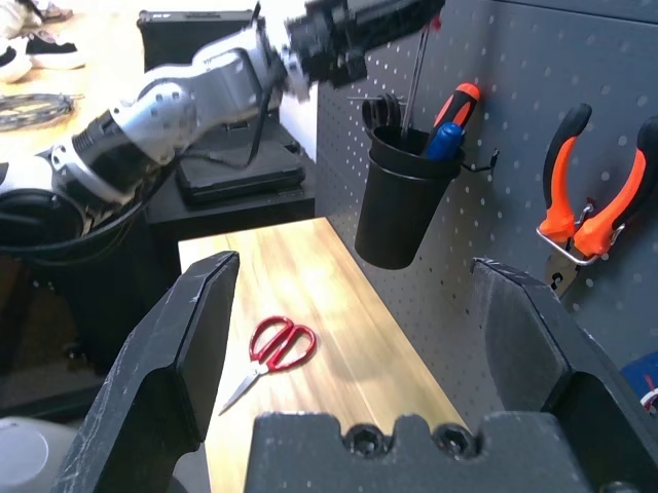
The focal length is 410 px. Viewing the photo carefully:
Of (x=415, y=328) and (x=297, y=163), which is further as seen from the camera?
(x=297, y=163)

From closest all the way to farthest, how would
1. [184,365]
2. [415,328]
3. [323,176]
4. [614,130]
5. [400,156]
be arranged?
[184,365], [614,130], [400,156], [415,328], [323,176]

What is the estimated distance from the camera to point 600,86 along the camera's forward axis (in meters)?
0.254

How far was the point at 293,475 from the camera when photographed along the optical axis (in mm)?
53

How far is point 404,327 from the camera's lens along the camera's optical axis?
0.578 meters

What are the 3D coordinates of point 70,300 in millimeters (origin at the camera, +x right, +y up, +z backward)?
(-616, -124, -992)

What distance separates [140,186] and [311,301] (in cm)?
36.0

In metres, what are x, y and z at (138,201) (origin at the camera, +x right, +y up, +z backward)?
(-0.153, 0.040, -0.339)

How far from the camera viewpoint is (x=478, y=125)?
36.5 cm

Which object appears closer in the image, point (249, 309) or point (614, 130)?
point (614, 130)

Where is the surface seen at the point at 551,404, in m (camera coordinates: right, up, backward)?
(0.047, -0.031, -0.082)

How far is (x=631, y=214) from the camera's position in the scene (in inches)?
9.20

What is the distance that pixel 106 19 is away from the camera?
190.3 cm

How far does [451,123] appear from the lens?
11.98 inches

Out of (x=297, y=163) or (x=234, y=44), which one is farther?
(x=297, y=163)

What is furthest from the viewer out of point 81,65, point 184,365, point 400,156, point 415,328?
point 81,65

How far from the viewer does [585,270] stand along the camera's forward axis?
0.288 metres

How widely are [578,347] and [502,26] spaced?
0.324m

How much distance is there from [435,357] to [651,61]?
37.8 centimetres

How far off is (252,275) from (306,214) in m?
0.491

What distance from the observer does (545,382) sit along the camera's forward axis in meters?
0.083

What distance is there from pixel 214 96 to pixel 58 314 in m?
1.410

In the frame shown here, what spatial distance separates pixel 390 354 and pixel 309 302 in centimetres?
15.0
